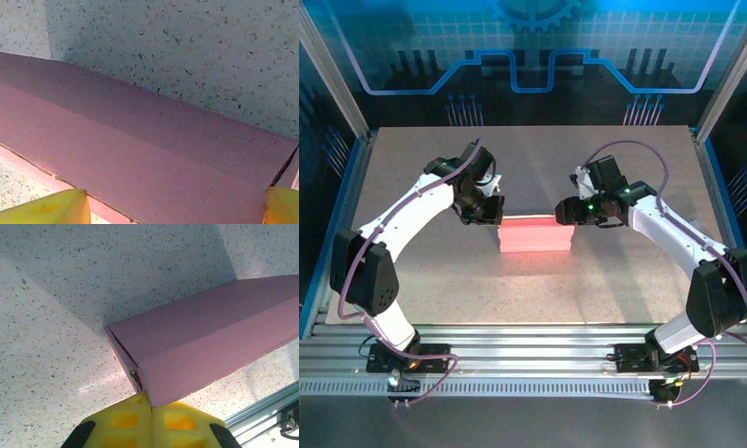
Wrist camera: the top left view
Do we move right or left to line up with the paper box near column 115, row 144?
Left, I think.
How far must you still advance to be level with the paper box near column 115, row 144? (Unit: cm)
That'd be 4.1 centimetres.
